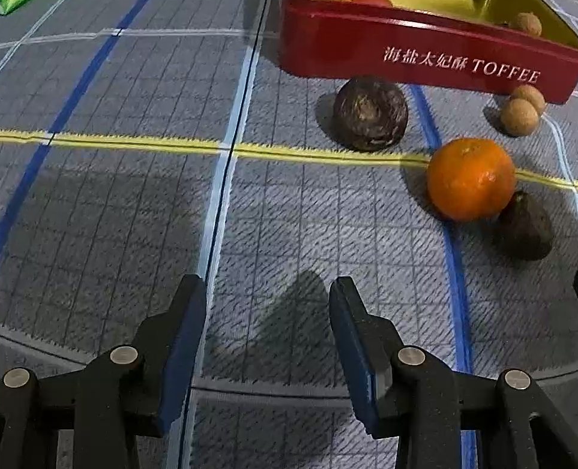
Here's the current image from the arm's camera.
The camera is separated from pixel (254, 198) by 16.2 cm.
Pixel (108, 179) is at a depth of 16.2 cm.
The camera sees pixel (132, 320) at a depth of 13.2 cm.
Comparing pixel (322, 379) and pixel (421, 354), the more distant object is pixel (322, 379).
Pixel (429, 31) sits 17.6 cm from the camera.
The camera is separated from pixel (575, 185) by 18.2 cm.
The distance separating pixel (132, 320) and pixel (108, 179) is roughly 7.2 cm.
